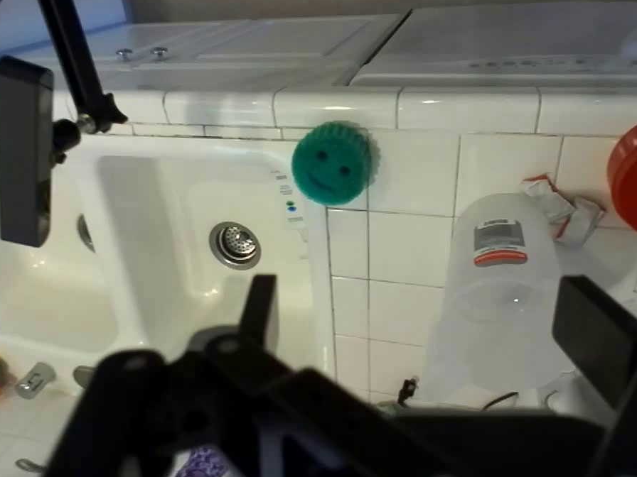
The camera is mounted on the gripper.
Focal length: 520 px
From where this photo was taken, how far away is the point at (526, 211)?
around 59.1 centimetres
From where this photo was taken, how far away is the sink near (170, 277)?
around 107.4 centimetres
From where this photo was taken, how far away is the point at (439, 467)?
around 7.3 centimetres
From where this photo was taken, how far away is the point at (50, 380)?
around 108.5 centimetres
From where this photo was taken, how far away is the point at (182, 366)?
around 11.6 centimetres
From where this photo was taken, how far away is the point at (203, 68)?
around 84.5 centimetres
